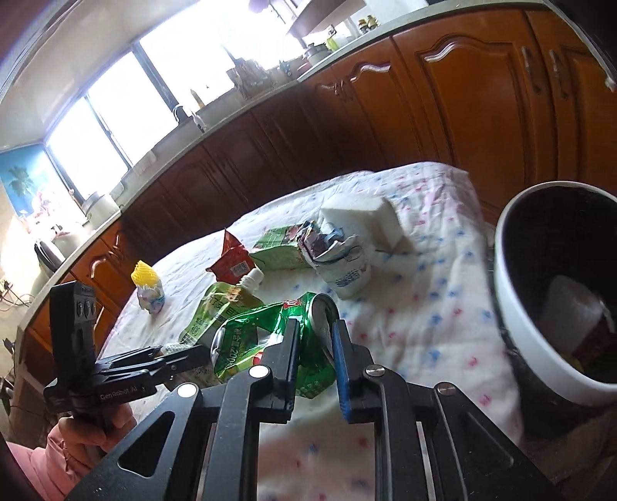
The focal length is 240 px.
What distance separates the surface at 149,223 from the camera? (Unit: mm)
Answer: ~1242 mm
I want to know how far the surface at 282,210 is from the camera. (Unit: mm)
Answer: ~401 mm
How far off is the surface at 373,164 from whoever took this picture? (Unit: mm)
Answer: ~1152 mm
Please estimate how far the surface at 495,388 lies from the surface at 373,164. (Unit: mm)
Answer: ~1237 mm
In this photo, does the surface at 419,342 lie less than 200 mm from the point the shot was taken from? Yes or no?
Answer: yes
